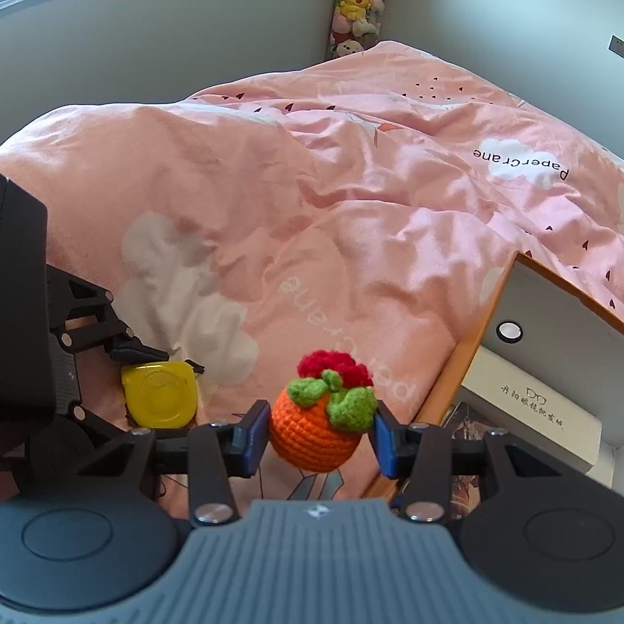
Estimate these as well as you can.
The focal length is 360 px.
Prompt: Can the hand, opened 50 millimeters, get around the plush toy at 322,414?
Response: yep

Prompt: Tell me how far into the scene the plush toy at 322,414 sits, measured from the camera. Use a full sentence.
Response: The estimated depth of the plush toy at 322,414 from the camera is 12.6 centimeters.

